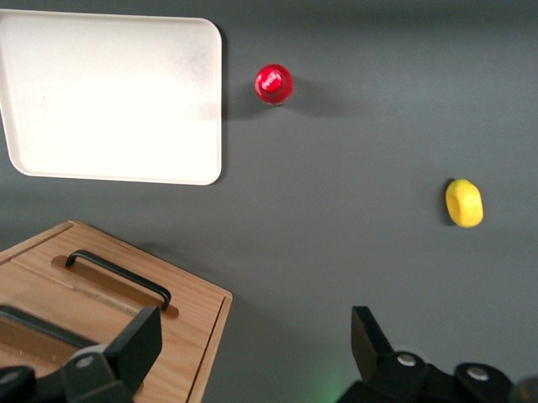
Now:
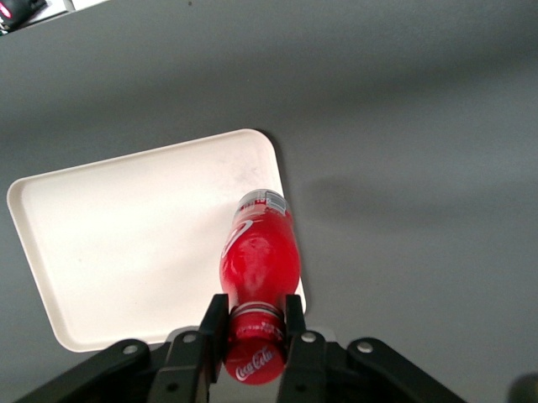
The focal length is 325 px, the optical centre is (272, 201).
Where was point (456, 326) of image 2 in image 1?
[325, 212]
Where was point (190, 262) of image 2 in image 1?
[138, 119]
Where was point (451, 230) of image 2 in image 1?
[336, 138]
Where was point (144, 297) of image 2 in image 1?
[93, 140]
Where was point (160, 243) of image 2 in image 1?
[117, 98]
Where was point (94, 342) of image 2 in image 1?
[42, 171]
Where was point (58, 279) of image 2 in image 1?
[21, 109]
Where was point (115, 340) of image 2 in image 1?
[61, 173]
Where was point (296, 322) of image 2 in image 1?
on the gripper
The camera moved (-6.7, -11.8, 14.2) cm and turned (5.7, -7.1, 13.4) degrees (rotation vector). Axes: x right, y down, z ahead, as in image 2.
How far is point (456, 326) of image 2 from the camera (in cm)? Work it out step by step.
Same point in image 1: (325, 212)
Lens distortion: small
With the camera's turn undone = (325, 212) rotated by (-5.7, 7.1, -13.4) degrees = (373, 227)
Disparity in y = 227 - 326 = -99 px
Pixels from centre = 227 - 201 = 26 px
Depth = (focal length * move down - pixels from centre * move ahead) / disparity = (325 * (-11.8) - 26 * 14.2) / (-99) = (-3835 - 369.2) / (-99) = -4204.2 / (-99) = 42.5 cm
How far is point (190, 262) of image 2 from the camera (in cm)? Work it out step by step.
Same point in image 1: (138, 119)
Lens distortion: small
With the camera's turn undone = (138, 119) rotated by (-5.7, 7.1, -13.4) degrees = (174, 182)
Disparity in y = 182 - 262 = -80 px
Pixels from centre = 182 - 201 = -19 px
Depth = (focal length * move down - pixels from centre * move ahead) / disparity = (325 * (-11.8) - (-19) * 14.2) / (-80) = (-3835 - (-269.8)) / (-80) = -3565.2 / (-80) = 44.6 cm
